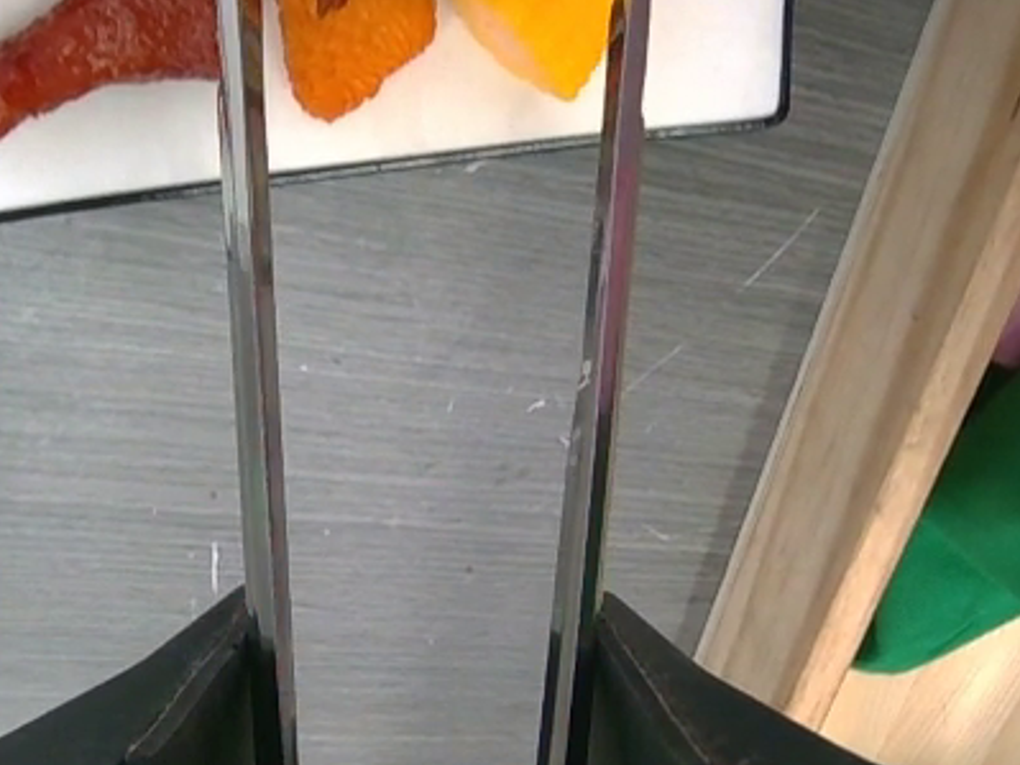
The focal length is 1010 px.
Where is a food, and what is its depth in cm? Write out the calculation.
Location: (354, 29)
Edge pixels: (280, 12), (405, 63)
Size in the image = √((405 - 280)² + (63 - 12)²) = 135 px
Actual size ≈ 2.7 cm
Distance = focal length × actual size / size in the image = 1010 × 2.7 / 135 = 20.2 cm
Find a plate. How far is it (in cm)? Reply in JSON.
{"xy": [93, 144], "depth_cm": 21.0}
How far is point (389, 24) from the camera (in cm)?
20.5
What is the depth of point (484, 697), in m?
0.343
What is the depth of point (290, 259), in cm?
25.2
